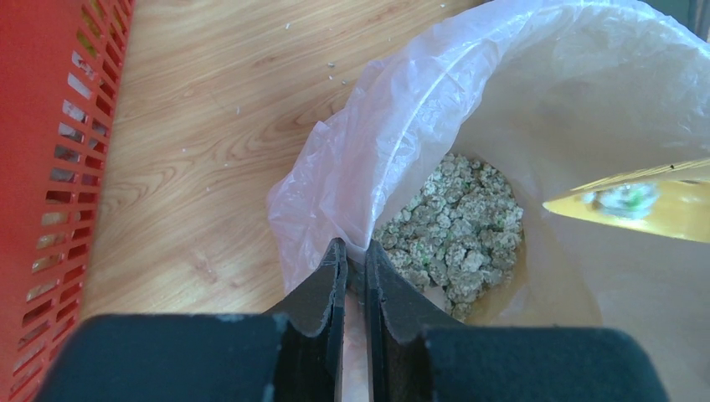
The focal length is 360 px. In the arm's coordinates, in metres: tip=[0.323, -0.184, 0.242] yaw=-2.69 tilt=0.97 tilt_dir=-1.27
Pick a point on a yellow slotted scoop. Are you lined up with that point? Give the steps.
Yellow slotted scoop: pixel (676, 219)
Spot straight below the gripper: (308, 233)
Offset right in the image: about 0.159 m
Offset up in the image: about 0.014 m
Image right, in the arm's axes = (cos(yaw), sin(yaw)) = (cos(-2.69), sin(-2.69)) = (-0.900, -0.436)
Image up, in the arm's axes = (-sin(yaw), cos(yaw)) = (0.436, -0.900)
Move = offset right * image right + offset up * image up = 0.159 * (-0.900, -0.436) + 0.014 * (0.436, -0.900) = (-0.137, -0.082) m
Target = tip + move = (0.323, -0.184) + (-0.137, -0.082) = (0.186, -0.266) m
Length of the move = sqrt((-0.137)^2 + (-0.082)^2) = 0.160 m
Lined up (within 0.02 m)? 0.160 >= 0.02, so no
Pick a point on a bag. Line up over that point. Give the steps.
Bag: pixel (553, 87)
Spot straight below the gripper: (308, 233)
Offset right in the image: about 0.132 m
Offset up in the image: about 0.095 m
Image right, in the arm's axes = (cos(yaw), sin(yaw)) = (cos(-2.69), sin(-2.69)) = (-0.900, -0.436)
Image up, in the arm's axes = (-sin(yaw), cos(yaw)) = (0.436, -0.900)
Move = offset right * image right + offset up * image up = 0.132 * (-0.900, -0.436) + 0.095 * (0.436, -0.900) = (-0.077, -0.143) m
Target = tip + move = (0.323, -0.184) + (-0.077, -0.143) = (0.246, -0.327) m
Length of the move = sqrt((-0.077)^2 + (-0.143)^2) = 0.162 m
Lined up before moving (within 0.02 m)? 0.162 >= 0.02, so no
